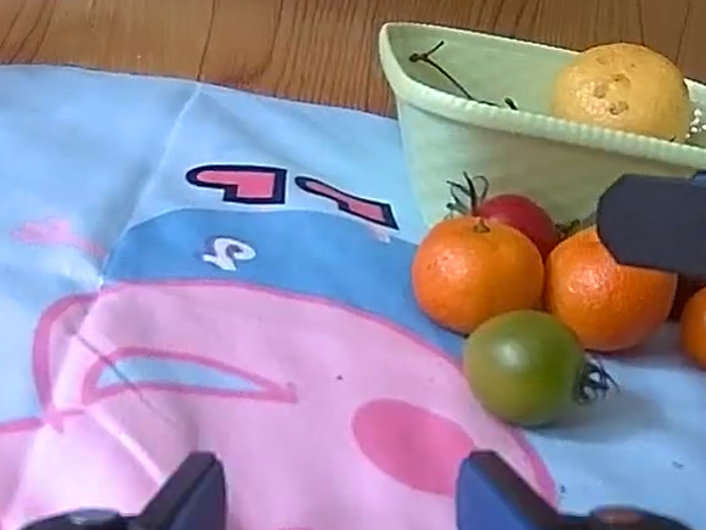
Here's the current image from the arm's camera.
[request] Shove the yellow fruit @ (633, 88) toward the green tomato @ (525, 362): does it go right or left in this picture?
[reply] left
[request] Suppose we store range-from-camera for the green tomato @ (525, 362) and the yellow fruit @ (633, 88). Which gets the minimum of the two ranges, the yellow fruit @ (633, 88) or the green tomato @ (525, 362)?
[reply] the green tomato
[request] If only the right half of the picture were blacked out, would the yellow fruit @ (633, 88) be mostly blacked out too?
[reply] yes
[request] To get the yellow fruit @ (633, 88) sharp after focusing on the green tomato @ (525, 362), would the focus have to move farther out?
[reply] yes
